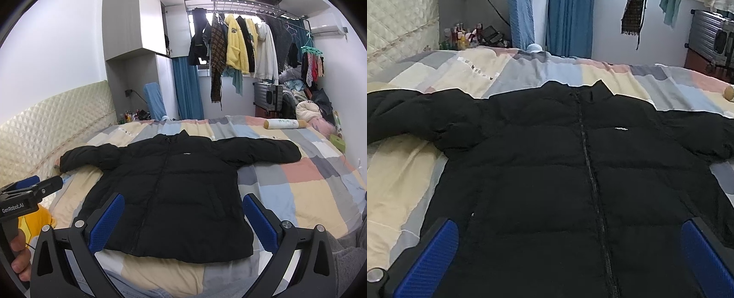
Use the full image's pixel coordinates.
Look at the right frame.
From the lens, pixel x=415, y=47 is about 39.2 inches away.
Along the camera's viewing axis, pixel x=616, y=111 is 27.0 inches out.
Measured from the camera, pixel x=378, y=191 is 18.2 inches away.
Measured from the camera, pixel x=648, y=202 is 17.0 inches away.
As for pixel x=591, y=64 and pixel x=657, y=124, the farther away is pixel x=591, y=64.
